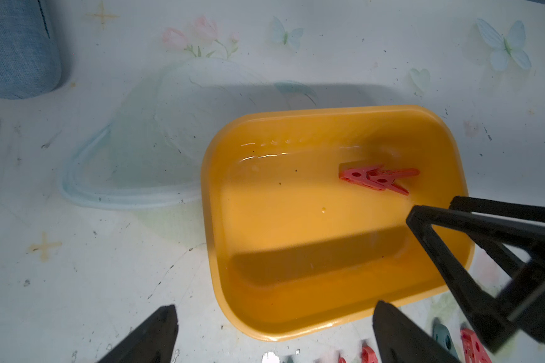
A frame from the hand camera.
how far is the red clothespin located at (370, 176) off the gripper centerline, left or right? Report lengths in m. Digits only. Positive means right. 0.108
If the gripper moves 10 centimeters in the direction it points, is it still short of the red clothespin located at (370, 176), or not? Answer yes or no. yes
